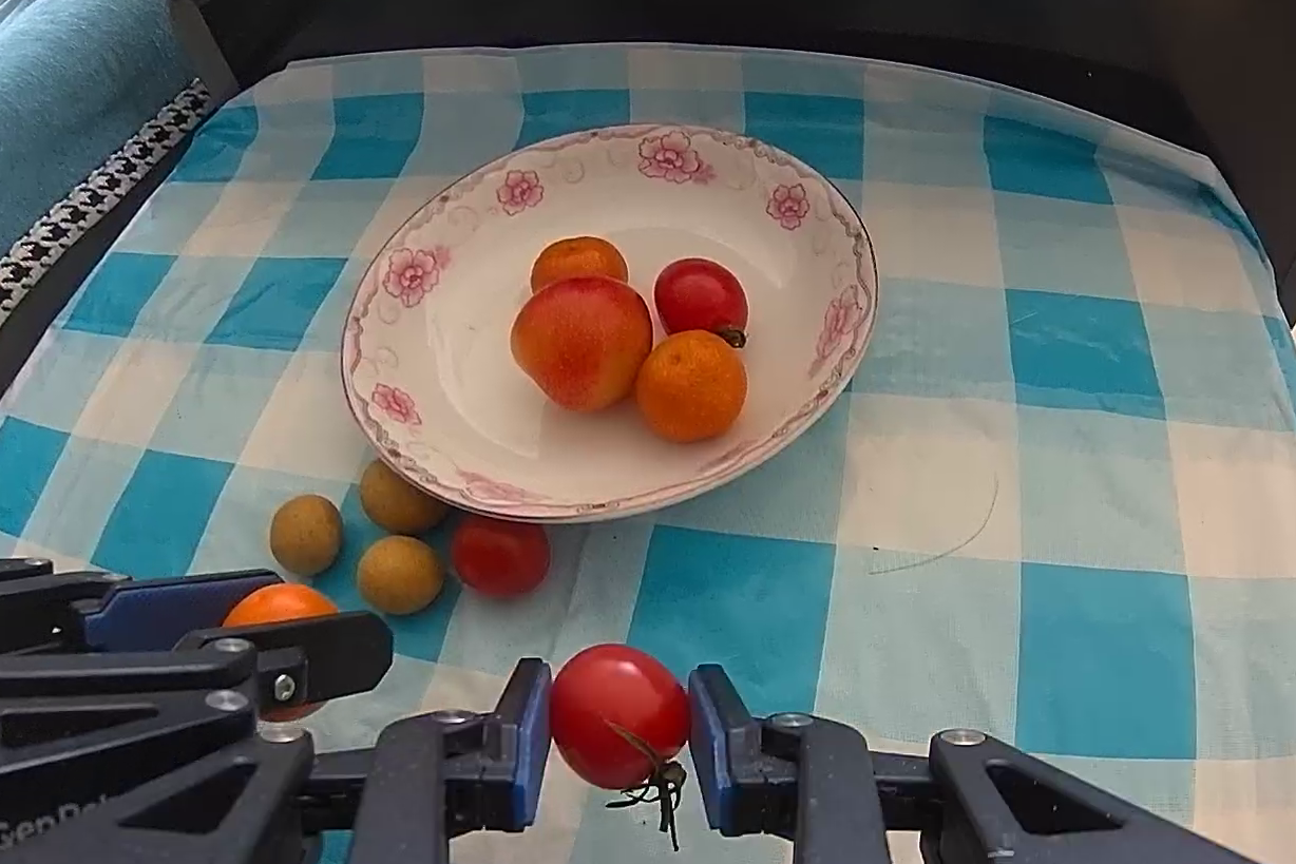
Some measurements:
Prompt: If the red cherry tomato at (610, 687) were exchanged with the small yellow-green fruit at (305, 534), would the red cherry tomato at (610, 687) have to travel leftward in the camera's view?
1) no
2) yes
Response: 2

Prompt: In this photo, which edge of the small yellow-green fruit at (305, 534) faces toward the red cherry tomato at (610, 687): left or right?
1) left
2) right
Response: 2

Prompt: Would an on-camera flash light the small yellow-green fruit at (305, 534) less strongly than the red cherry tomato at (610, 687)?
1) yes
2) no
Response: 1

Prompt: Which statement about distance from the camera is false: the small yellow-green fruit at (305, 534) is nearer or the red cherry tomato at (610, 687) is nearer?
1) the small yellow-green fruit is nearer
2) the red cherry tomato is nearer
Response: 1

